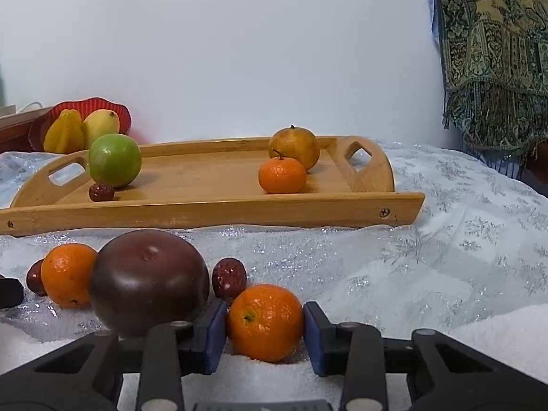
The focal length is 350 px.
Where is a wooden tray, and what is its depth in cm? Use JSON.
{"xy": [187, 185], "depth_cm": 35.4}
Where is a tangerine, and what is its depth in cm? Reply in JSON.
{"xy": [266, 317], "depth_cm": 12.5}
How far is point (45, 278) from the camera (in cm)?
18.0
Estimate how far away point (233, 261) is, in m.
0.201
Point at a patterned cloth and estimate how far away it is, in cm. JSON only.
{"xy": [525, 44], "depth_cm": 56.2}
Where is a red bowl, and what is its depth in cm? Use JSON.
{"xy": [41, 125], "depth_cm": 61.1}
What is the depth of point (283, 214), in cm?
25.3
